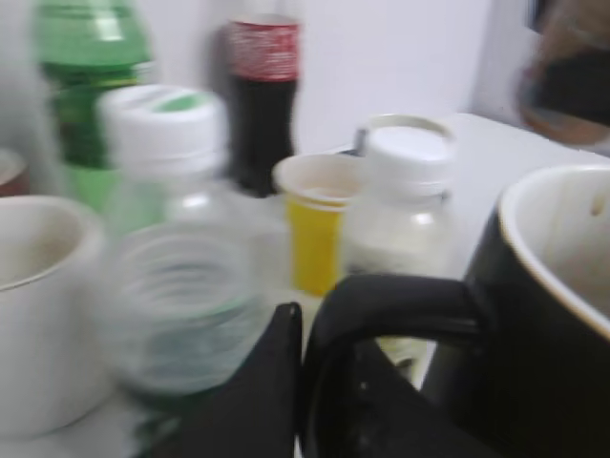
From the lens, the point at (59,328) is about 20.5 cm away.
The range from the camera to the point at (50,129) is 36.3 cm.
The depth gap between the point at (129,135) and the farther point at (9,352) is 6.1 cm.
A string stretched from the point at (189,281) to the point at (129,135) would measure 5.1 cm.
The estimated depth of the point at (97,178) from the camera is 27.1 cm.
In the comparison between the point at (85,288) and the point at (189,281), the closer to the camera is the point at (189,281).
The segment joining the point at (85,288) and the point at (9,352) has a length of 3.7 cm.
